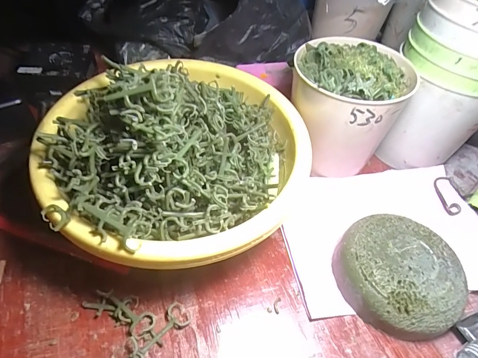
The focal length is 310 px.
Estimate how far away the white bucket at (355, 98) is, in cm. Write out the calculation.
Opposite edges: (346, 37), (346, 177)
True size ~ 14.8 cm
Size in the image = 177 - 37 = 140 px
Depth = focal length * true size / size in the image = 310 * 14.8 / 140 = 32.8 cm
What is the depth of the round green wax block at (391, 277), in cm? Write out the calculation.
Opposite edges: (333, 276), (466, 276)
True size ~ 11.6 cm
Size in the image = 466 - 333 = 133 px
Depth = focal length * true size / size in the image = 310 * 11.6 / 133 = 27.0 cm
